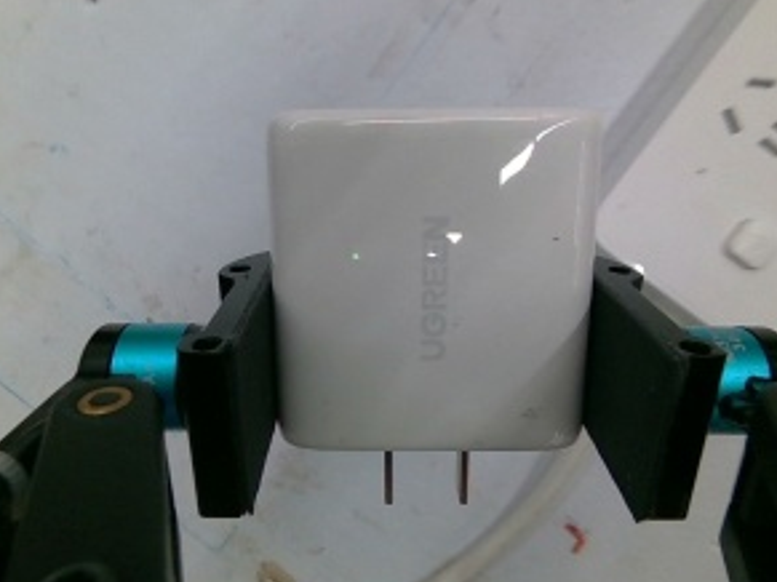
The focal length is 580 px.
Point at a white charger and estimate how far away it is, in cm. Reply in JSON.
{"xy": [436, 201], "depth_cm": 8.8}
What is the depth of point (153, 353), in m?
0.09
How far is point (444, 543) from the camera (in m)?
0.21
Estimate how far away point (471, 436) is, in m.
0.10
